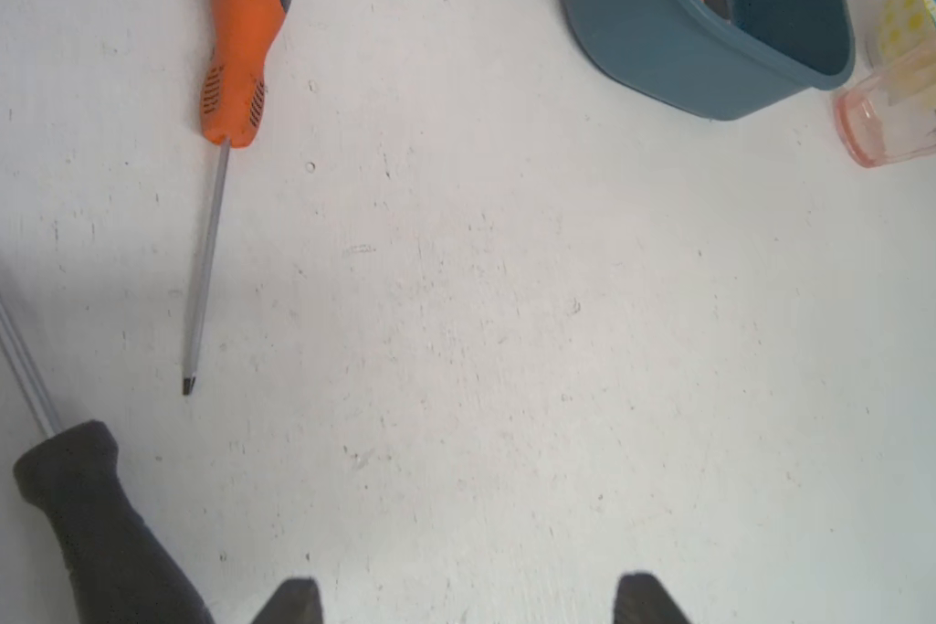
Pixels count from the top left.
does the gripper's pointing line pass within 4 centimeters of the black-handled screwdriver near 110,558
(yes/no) No
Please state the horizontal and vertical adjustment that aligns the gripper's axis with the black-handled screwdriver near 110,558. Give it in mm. 73 left, then 39 down
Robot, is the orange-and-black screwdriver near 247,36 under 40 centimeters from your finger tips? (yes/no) Yes
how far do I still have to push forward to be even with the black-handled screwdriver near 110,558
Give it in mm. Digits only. 32
